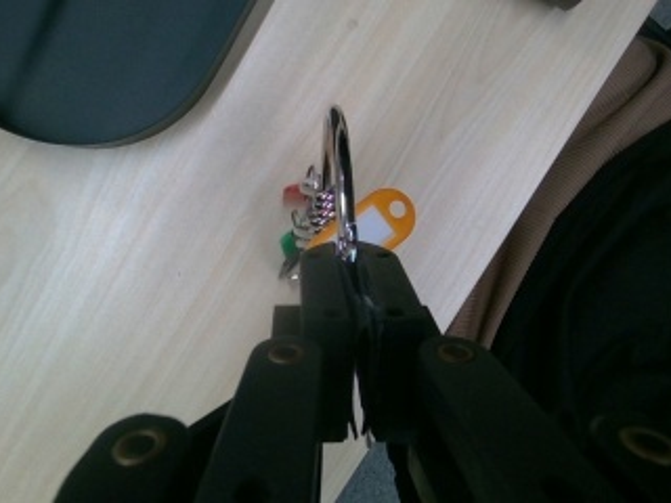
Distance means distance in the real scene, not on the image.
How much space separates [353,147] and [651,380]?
0.899 ft

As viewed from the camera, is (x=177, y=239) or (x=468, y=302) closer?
(x=177, y=239)

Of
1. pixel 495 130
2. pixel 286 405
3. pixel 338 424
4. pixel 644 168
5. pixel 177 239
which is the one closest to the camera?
pixel 286 405

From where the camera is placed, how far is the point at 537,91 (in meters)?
0.287

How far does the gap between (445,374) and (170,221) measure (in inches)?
8.51

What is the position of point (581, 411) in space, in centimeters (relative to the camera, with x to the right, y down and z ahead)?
(18.1, 11.9, 34.8)

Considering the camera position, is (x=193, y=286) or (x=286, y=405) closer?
(x=286, y=405)

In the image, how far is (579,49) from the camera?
28.8 centimetres

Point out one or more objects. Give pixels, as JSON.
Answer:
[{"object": "orange tag", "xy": [380, 219]}, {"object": "ring", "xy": [338, 172]}]

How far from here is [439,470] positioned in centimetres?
6.8

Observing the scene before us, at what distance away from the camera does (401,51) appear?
265mm

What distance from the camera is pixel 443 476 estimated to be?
0.067 meters

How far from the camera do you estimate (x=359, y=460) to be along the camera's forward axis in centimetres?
29.9

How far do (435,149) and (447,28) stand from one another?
2.74 inches

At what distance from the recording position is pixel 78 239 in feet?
0.794

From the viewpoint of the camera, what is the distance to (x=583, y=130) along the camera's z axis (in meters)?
0.351

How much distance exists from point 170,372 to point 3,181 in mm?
140

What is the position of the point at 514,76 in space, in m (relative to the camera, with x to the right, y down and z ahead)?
(0.107, -0.106, 0.282)
